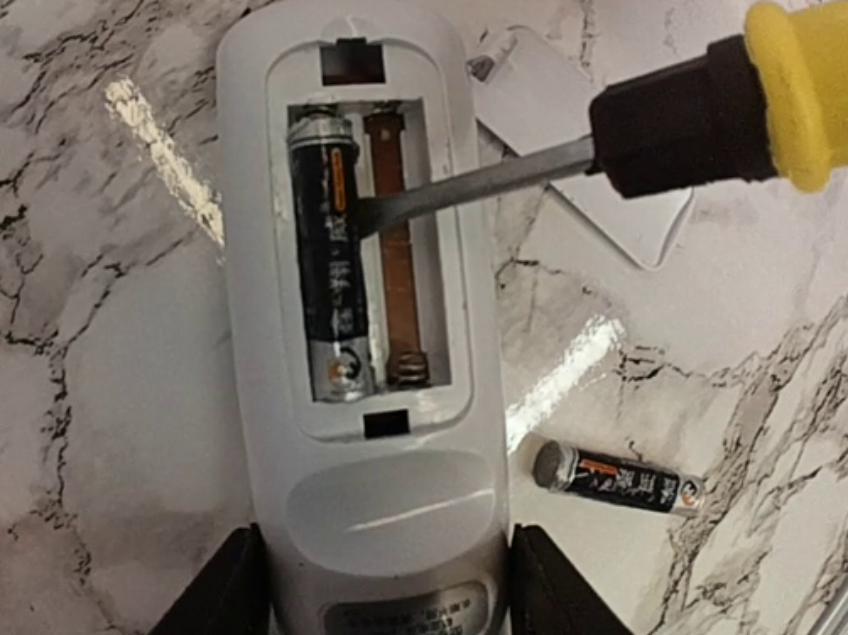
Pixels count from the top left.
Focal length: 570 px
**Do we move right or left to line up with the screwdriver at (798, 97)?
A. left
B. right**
B

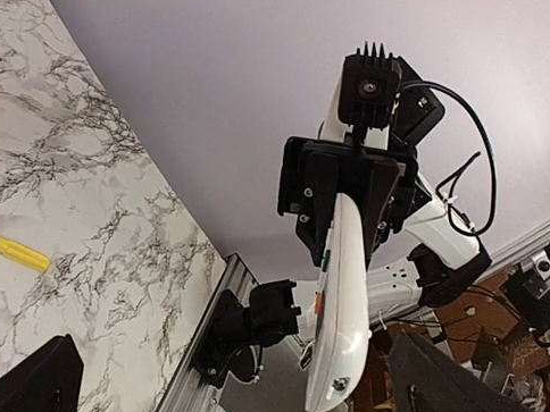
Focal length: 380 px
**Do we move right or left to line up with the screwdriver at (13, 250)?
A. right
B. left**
B

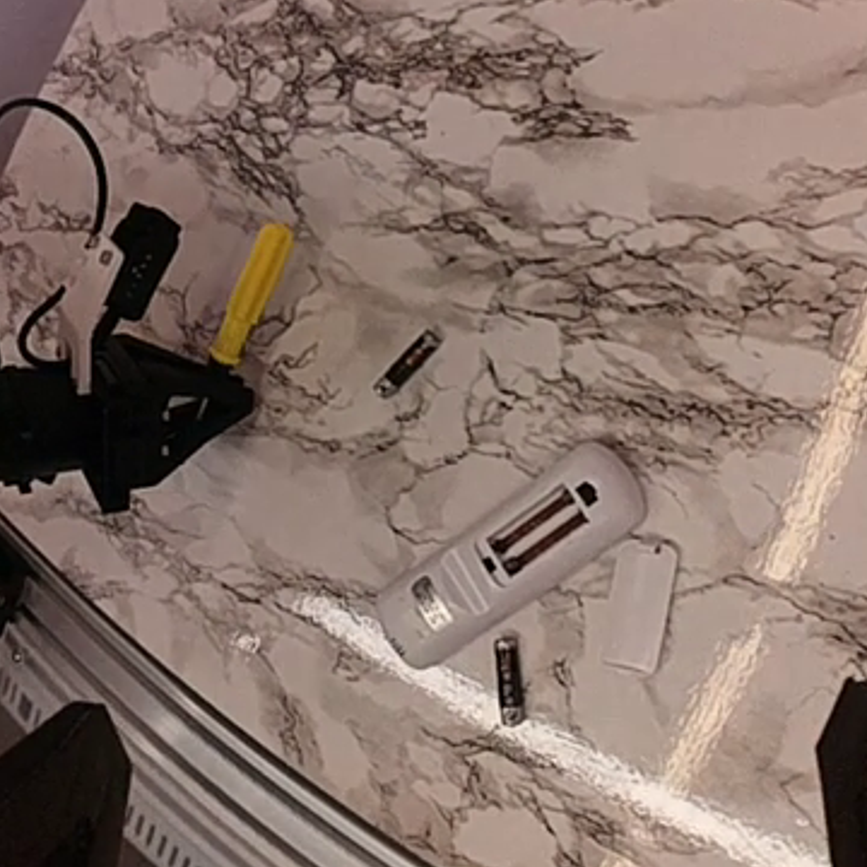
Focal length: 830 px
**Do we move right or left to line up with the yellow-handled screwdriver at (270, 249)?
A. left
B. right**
A

